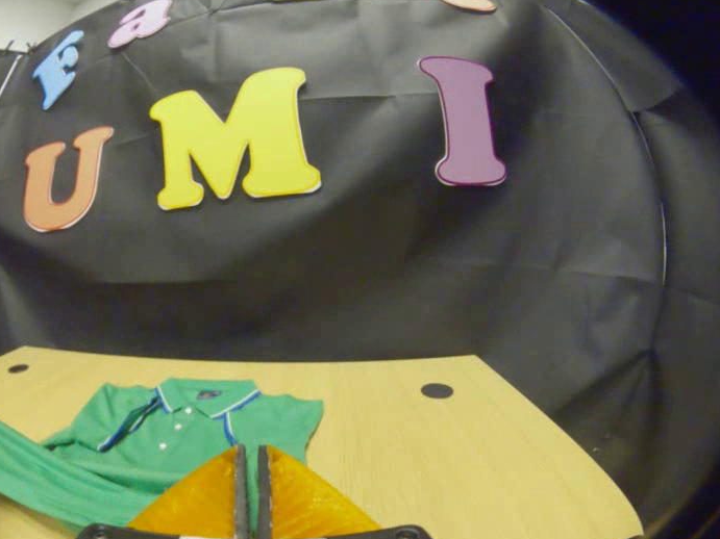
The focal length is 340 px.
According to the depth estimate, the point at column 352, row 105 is 56.3cm from the camera.
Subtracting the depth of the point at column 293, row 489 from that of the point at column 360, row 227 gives 50.6cm.
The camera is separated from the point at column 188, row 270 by 59.4cm.
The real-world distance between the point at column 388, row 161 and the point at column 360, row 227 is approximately 14.6cm.
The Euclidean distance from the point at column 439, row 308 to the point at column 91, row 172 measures 84.6cm.
